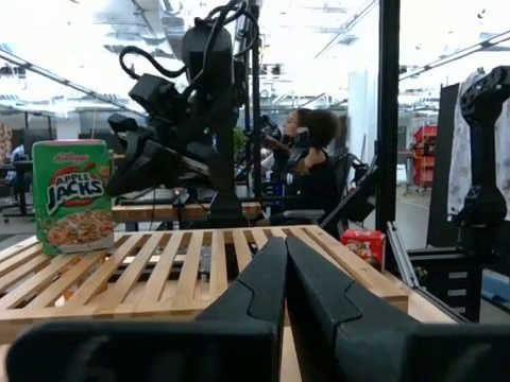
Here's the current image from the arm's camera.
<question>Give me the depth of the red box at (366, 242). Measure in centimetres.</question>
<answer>Its depth is about 62 cm.</answer>
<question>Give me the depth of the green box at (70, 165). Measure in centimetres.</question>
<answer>Its depth is about 38 cm.</answer>
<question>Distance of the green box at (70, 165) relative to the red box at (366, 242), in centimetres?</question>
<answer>I'd say 49 cm.</answer>
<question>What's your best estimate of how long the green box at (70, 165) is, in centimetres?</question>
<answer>It comes to about 12 cm.</answer>
